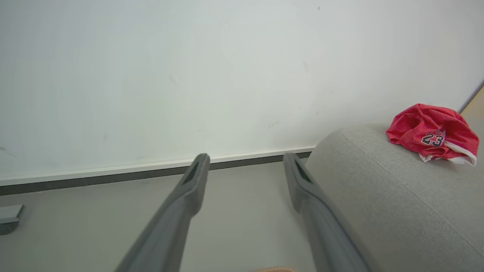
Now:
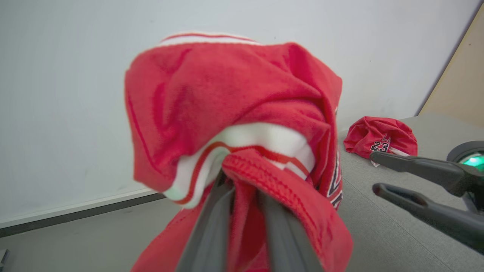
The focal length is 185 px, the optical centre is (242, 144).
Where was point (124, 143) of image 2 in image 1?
[147, 110]
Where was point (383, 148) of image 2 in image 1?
[437, 141]
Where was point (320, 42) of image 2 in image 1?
[368, 21]
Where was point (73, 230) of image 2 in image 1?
[89, 194]
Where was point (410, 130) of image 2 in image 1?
[467, 125]
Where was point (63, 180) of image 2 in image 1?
[83, 142]
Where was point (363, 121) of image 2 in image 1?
[415, 109]
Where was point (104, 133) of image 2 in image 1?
[128, 96]
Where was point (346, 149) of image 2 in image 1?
[390, 139]
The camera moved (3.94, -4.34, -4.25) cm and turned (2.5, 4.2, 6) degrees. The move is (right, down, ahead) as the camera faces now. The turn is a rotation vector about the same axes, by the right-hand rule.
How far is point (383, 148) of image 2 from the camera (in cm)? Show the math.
In image 1: (437, 141)
Lens distortion: too large to triangulate
Depth ≈ 45.6 cm
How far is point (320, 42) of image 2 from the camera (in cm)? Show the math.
In image 1: (368, 21)
Lens distortion: too large to triangulate
Depth ≈ 68.3 cm
